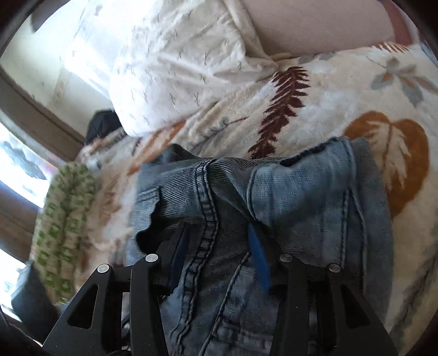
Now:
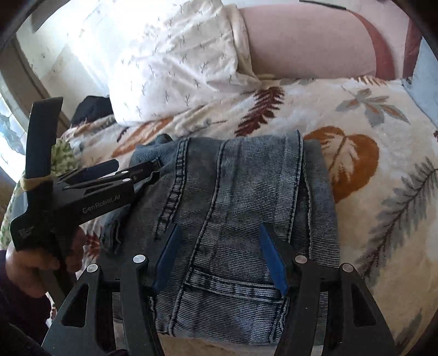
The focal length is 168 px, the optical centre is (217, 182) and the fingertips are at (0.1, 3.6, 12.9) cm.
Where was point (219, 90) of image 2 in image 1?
[230, 81]
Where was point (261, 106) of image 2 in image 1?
[283, 93]
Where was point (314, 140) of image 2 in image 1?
[361, 139]
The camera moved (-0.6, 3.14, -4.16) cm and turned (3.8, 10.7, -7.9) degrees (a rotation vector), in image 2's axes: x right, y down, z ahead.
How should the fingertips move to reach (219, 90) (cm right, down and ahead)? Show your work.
In image 1: (230, 81)
Lens distortion: too large to triangulate
Estimated depth ≈ 28.6 cm
Right of the camera ≈ 0.4 cm
Down from the camera ≈ -17.6 cm
From the fingertips = (right, down, depth) - fingertips = (0.4, -17.6, 28.6) - (0.1, 3.6, 12.9) = (0.3, -21.2, 15.7) cm
Between the fingers? no
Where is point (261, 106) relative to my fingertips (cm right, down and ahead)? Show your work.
In image 1: (283, 93)
Lens distortion: too large to triangulate
Estimated depth ≈ 25.7 cm
Right of the camera ≈ 7.3 cm
Down from the camera ≈ -12.9 cm
From the fingertips = (right, down, depth) - fingertips = (7.3, -12.9, 25.7) - (0.1, 3.6, 12.9) = (7.2, -16.5, 12.8) cm
Between the fingers? no
